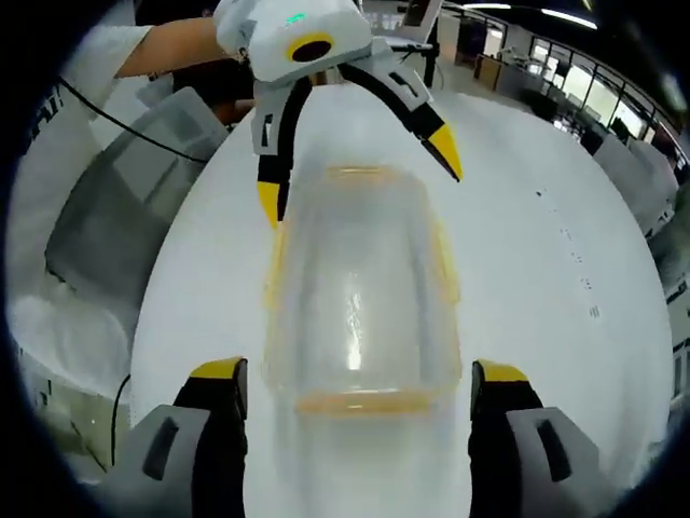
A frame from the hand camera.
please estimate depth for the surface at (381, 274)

21.5 cm.

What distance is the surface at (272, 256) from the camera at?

22.9 cm.

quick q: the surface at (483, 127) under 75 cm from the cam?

Yes.

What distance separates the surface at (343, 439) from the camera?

14.1 cm.

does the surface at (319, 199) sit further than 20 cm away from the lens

Yes.

